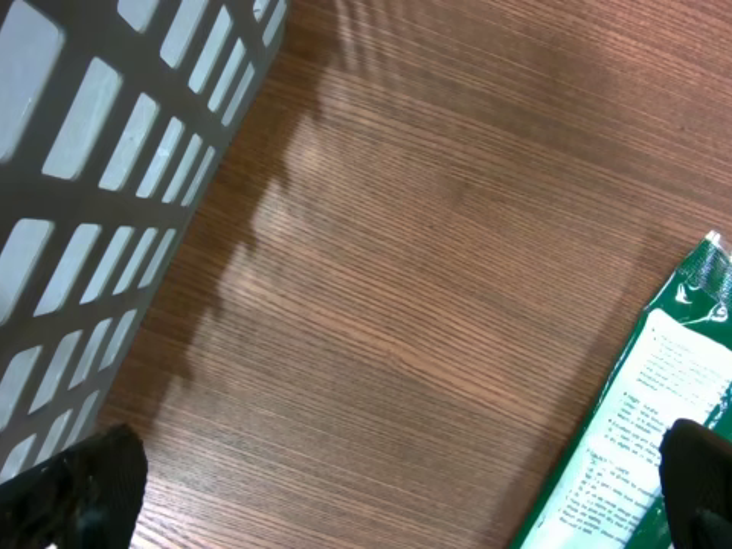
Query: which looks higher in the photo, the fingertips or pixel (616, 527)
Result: The fingertips
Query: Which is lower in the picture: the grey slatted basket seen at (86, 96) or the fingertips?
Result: The fingertips
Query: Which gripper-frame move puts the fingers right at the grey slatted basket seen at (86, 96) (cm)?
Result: Left 6.6 cm, up 6.1 cm, forward 3.7 cm
